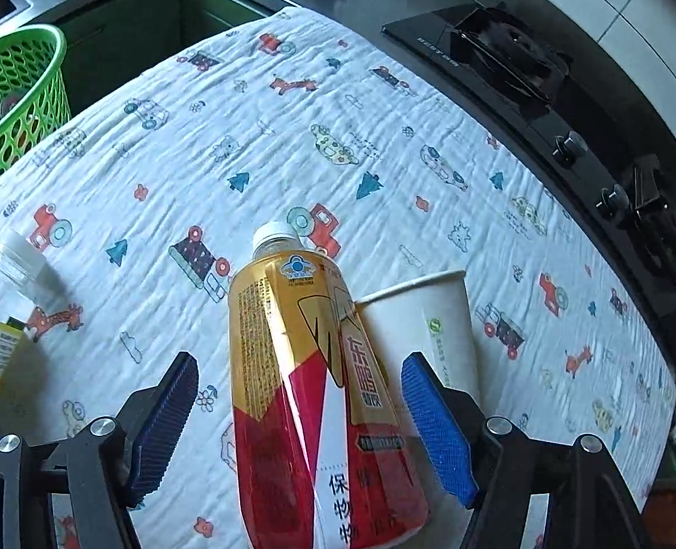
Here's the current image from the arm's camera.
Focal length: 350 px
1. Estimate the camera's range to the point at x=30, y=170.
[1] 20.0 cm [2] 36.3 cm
1
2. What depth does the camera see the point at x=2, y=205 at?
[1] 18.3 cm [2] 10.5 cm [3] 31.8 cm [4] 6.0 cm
1
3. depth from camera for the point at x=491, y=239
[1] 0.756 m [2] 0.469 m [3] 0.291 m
3
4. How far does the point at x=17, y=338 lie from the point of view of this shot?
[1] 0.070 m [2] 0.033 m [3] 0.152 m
3
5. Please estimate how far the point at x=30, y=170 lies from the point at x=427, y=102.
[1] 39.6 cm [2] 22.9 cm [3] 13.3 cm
1
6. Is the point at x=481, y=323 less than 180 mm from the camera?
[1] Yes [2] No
2
